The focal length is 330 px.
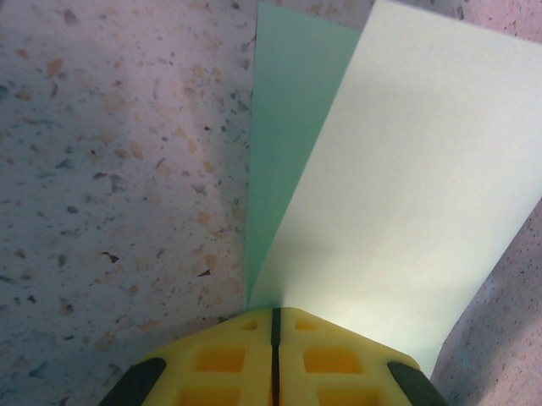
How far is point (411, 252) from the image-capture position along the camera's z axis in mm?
126

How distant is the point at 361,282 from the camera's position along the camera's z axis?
113 mm

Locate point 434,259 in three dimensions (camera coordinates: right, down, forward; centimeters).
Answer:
(6.8, 2.4, 13.7)

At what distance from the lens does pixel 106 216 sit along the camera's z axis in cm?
6.4

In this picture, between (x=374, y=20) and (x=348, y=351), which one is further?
(x=374, y=20)

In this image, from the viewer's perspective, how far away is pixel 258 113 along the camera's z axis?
0.256ft

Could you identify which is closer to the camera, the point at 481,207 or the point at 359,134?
the point at 359,134

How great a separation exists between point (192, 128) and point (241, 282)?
1.61 inches

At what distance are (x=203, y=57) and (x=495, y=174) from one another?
14.2 centimetres

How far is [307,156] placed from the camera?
0.292 ft

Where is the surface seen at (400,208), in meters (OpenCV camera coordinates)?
(0.045, 0.002, 0.116)

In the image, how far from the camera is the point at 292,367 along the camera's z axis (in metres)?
0.06

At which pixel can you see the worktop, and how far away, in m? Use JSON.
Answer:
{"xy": [109, 168], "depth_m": 0.063}

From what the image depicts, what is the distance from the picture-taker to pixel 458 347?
0.551 ft

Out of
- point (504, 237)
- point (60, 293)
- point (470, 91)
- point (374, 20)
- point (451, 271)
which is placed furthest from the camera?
point (504, 237)

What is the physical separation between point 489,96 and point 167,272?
0.14 meters

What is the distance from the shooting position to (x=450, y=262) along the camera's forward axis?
0.14m

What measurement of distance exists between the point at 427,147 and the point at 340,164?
1.61 inches

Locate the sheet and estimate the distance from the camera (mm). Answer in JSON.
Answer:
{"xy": [407, 168], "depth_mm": 113}
